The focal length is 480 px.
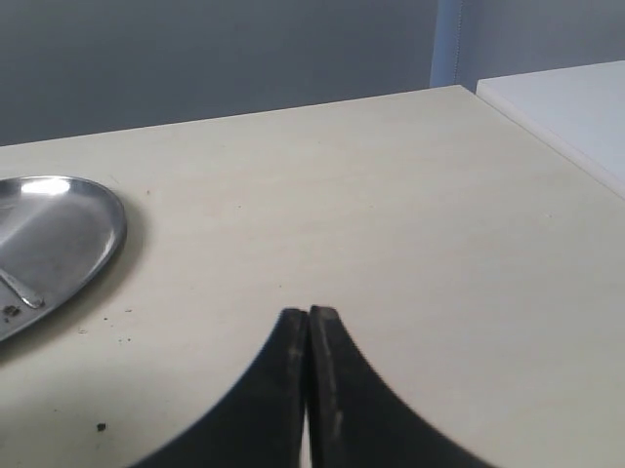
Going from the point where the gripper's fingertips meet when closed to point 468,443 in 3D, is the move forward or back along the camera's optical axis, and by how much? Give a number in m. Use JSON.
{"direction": "forward", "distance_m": 0.146}

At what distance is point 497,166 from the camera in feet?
1.621

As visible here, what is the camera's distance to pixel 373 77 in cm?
89.7

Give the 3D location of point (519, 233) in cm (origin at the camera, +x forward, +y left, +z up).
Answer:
(40.7, -17.4, -1.7)

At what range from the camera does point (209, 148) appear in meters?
0.578

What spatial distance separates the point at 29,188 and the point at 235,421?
525mm

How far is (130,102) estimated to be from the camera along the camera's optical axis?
2.727 ft

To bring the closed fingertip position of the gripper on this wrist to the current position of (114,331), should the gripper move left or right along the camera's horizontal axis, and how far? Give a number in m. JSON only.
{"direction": "left", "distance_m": 0.141}

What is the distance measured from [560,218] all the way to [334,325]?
0.377 m

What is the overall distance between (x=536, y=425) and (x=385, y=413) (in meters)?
0.246

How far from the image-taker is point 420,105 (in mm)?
631

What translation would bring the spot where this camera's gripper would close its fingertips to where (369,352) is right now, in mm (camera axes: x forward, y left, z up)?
(199, -39, -61)

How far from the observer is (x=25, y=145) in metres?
0.621

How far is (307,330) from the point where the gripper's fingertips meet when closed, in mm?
20

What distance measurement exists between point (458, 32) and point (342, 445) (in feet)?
3.086

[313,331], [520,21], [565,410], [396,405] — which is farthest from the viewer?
[520,21]

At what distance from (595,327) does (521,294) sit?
0.049 m

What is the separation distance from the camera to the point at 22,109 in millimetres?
799

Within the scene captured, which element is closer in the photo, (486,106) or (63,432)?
(63,432)

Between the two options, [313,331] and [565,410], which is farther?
[565,410]

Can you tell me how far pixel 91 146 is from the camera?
60.4cm

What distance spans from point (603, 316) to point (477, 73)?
65.1 centimetres

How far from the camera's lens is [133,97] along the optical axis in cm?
82.7

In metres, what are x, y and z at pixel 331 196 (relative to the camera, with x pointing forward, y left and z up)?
(0.472, -0.020, 0.016)

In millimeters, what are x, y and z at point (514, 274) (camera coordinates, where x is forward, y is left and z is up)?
(368, -154, -47)

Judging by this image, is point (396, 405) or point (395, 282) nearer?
point (396, 405)

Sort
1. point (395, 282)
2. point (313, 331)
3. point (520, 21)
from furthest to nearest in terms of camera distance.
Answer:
point (520, 21) > point (395, 282) > point (313, 331)
